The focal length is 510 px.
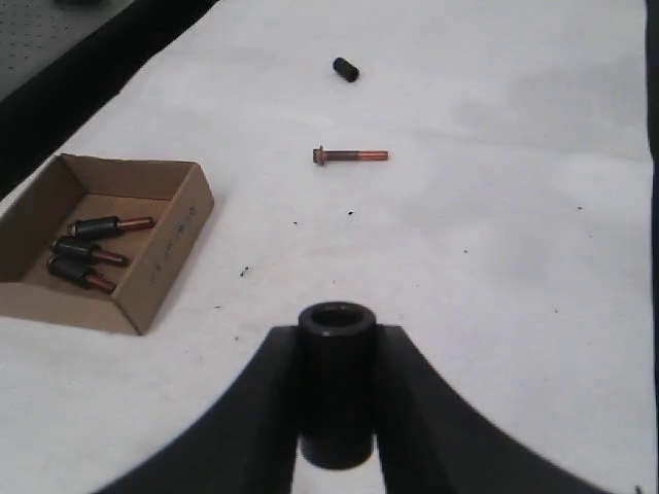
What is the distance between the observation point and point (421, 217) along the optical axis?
446mm

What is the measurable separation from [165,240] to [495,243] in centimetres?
26.9

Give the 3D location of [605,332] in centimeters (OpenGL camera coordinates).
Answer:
(18.9, -7.4, -35.1)

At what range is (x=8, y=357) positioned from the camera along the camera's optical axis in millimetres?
397

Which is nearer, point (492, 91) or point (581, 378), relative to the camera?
point (581, 378)

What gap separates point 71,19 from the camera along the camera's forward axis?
2.277ft

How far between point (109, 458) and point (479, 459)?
13.21 inches

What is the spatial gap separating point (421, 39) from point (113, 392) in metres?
0.536

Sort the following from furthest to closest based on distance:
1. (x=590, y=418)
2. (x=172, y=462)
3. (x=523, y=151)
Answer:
(x=523, y=151) → (x=590, y=418) → (x=172, y=462)

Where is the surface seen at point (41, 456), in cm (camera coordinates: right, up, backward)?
(-19.1, -15.4, -34.0)

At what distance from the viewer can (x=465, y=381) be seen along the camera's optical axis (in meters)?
0.339

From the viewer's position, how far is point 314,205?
47.4 centimetres

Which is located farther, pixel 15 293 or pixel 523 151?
pixel 523 151

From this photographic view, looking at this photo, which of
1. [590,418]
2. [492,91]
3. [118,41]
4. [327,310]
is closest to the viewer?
[327,310]

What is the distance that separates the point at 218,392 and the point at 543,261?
0.262 meters

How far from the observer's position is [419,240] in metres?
0.428

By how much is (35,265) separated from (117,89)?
1.068 ft

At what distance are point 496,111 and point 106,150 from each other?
16.82 inches

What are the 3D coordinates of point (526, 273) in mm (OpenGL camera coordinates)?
(151, -37, -392)

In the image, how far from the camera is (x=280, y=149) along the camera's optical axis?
1.760 feet

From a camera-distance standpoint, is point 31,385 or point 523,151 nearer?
point 31,385

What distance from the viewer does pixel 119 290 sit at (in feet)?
1.194

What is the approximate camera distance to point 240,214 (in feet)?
1.566
